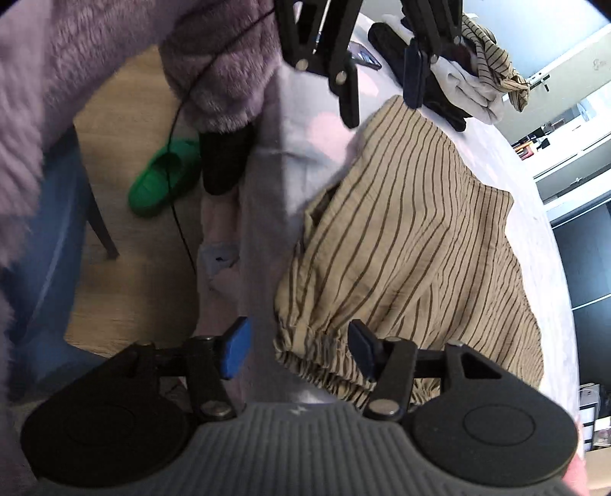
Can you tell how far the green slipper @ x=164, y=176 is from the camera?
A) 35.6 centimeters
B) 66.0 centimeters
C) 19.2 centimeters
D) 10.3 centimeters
B)
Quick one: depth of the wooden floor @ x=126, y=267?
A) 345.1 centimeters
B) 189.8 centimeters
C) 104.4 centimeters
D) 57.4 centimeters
D)
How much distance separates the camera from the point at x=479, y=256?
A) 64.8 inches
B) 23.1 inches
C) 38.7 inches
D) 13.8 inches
D)
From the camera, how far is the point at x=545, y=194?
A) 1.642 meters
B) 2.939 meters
B)
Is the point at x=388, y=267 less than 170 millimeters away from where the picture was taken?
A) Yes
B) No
B)
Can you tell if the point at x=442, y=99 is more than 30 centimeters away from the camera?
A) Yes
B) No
A)
